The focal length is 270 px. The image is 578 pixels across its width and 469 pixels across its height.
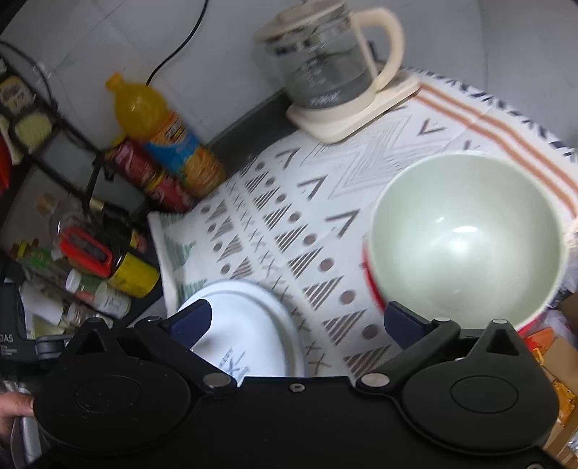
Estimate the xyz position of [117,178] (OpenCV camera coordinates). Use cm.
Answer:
(-33.2, -10.9, 41.0)

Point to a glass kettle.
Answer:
(325,65)

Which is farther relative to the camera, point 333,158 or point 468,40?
point 468,40

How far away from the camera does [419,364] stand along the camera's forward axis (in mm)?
62

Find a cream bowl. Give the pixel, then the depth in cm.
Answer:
(466, 245), 21.2 cm

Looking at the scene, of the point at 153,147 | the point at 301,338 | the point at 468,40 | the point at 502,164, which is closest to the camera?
the point at 502,164

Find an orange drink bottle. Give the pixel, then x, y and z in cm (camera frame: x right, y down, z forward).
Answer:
[165, 134], at (-20.3, -16.0, 35.9)

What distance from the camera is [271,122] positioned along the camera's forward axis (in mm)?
489

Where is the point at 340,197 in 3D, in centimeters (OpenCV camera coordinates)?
(5.6, -5.2, 34.6)

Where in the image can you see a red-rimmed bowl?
(372, 289)

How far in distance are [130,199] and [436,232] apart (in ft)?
1.702

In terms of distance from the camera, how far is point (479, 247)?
204 millimetres

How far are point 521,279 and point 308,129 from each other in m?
0.368

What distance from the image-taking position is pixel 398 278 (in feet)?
0.644

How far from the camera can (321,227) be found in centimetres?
33.5

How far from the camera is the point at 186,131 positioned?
392 mm

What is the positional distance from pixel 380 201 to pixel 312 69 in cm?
24.0

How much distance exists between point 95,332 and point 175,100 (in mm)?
466

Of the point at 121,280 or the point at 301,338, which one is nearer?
the point at 301,338

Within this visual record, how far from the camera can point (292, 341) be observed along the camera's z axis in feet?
0.788

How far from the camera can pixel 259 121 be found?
490 mm
